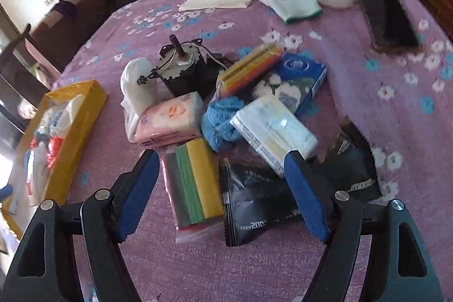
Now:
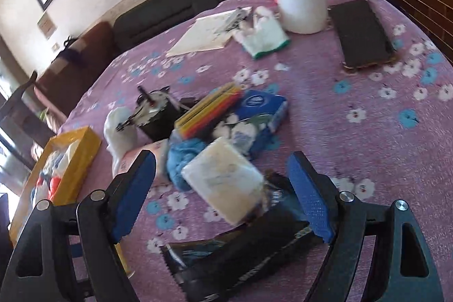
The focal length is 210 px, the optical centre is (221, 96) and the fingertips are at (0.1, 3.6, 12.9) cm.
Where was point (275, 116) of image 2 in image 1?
[317, 82]
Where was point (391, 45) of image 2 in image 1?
[415, 37]
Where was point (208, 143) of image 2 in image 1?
[247, 101]
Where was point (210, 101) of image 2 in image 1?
[253, 58]
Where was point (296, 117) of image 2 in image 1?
[335, 86]
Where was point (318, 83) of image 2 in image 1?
[351, 57]
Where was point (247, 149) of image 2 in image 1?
[294, 110]
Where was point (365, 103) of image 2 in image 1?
[393, 84]
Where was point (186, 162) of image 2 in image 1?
[229, 119]
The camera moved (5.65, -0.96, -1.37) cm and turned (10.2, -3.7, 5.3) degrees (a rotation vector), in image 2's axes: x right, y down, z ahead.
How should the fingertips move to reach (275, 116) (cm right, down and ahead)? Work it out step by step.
Match in image 1: (317, 82)
Lens distortion: too large to triangulate
Depth by eye ≈ 20.8 cm
Right of the camera ≈ 5.5 cm
Down from the camera ≈ 2.0 cm
Offset = (right, down, depth) - fingertips = (5.5, 2.0, 20.8) - (0.1, 3.6, 12.9) = (5.4, -1.6, 7.9) cm
Between the fingers? no
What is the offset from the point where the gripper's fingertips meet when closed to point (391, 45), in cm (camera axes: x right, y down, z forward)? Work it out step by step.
Match in image 1: (415, 37)
Lens distortion: too large to triangulate
Depth by eye ≈ 19.2 cm
Right of the camera ≈ 21.2 cm
Down from the camera ≈ -6.4 cm
Offset = (right, down, depth) - fingertips = (21.2, -6.4, 19.2) - (0.1, 3.6, 12.9) = (21.1, -10.0, 6.3) cm
Between the fingers? no
